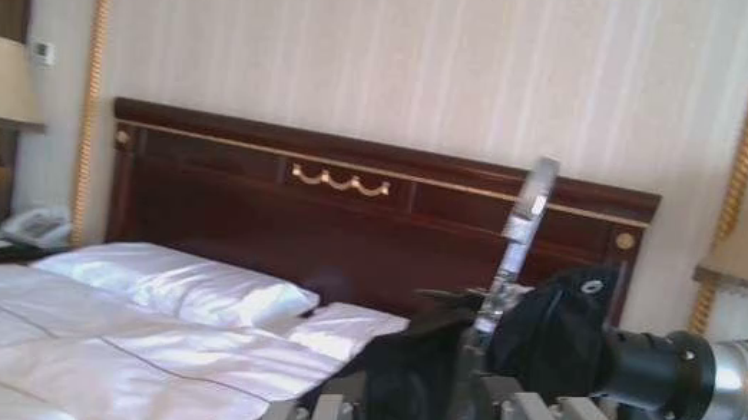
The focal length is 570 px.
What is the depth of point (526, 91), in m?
1.741
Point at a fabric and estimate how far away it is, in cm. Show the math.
Position in the image: (182, 285)
Opposite edges: (63, 254), (295, 316)
Apparent size = √((295 − 63)² + (316 − 254)²) = 240 px
Physical size ≈ 78.4 cm
Depth = focal length × physical size / apparent size = 570 × 78.4 / 240 = 186.2 cm
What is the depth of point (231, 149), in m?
2.027
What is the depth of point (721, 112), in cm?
157.6
